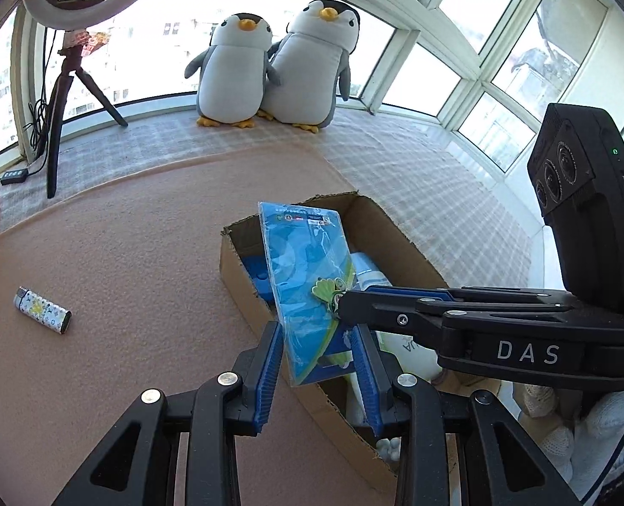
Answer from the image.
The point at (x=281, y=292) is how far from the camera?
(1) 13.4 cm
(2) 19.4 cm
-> 1
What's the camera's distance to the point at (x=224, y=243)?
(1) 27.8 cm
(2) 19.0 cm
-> 2
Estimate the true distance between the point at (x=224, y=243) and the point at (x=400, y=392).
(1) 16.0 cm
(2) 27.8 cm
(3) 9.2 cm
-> 1
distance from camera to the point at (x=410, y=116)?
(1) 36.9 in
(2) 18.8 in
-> 1
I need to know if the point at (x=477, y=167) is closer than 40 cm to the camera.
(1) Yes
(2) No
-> 2
